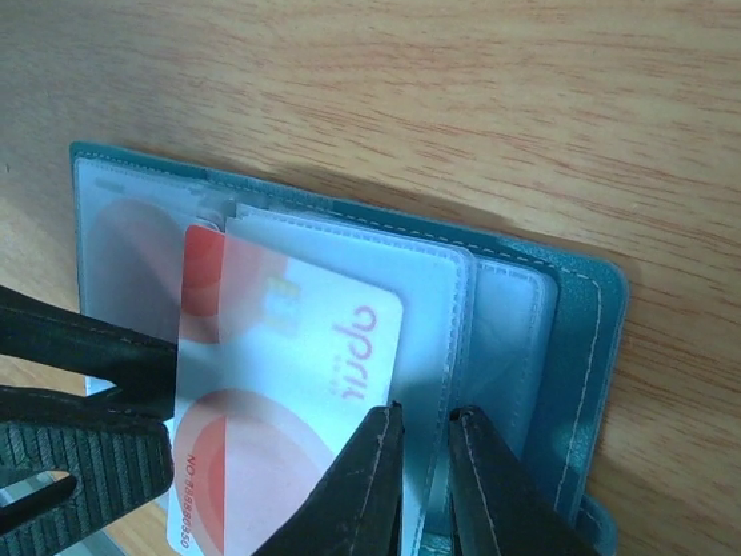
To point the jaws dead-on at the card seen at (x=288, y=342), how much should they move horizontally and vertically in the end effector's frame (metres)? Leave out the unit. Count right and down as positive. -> [-0.03, -0.01]
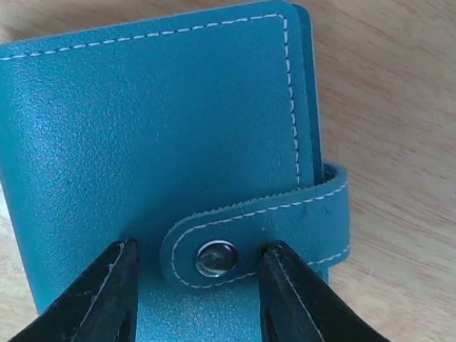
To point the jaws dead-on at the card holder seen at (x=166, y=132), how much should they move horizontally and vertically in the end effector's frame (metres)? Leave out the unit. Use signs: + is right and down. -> [-0.01, -0.03]
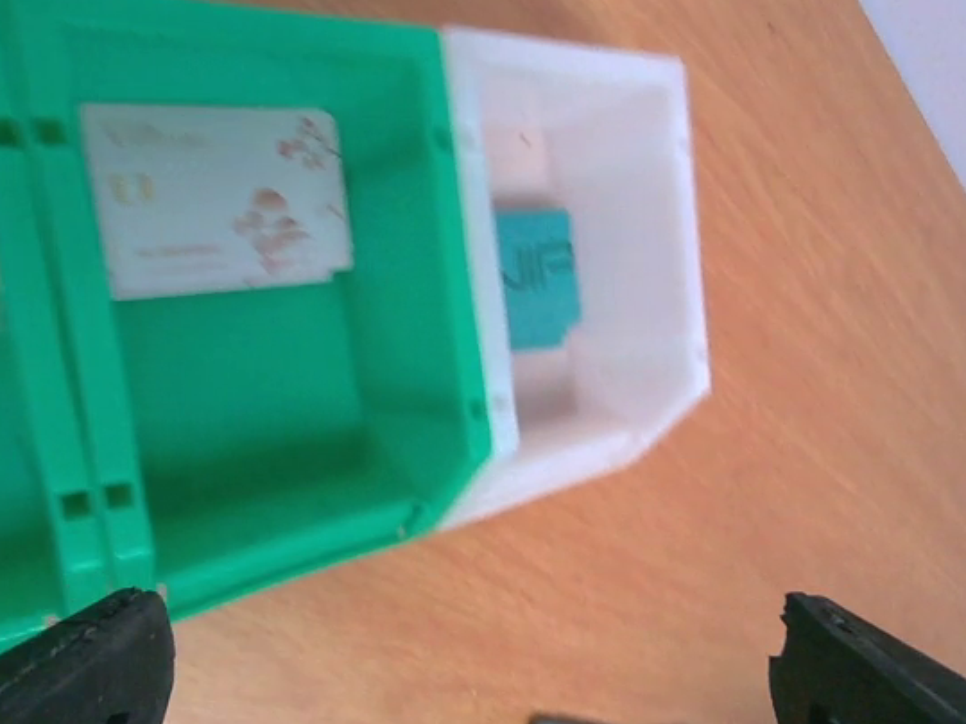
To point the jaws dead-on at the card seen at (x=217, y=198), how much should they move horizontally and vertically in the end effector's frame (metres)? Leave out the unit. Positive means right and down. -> [-0.09, -0.02]
